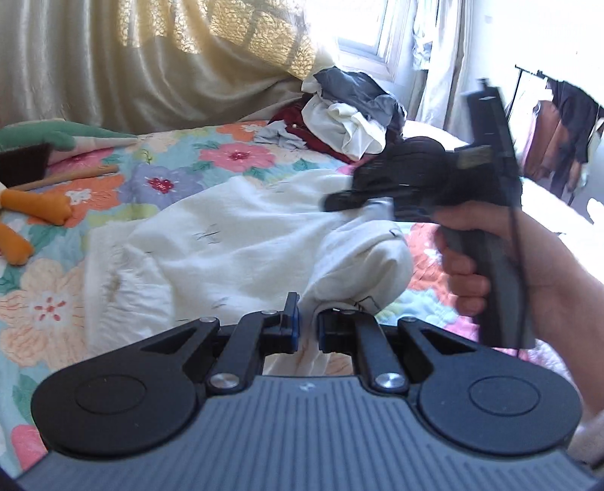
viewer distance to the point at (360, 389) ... 5.7 centimeters.
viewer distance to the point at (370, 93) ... 70.5 centimeters.
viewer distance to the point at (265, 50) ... 74.1 centimeters.
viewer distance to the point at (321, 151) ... 65.5 centimeters.
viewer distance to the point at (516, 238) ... 14.0 centimeters.
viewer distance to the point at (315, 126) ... 64.8 centimeters.
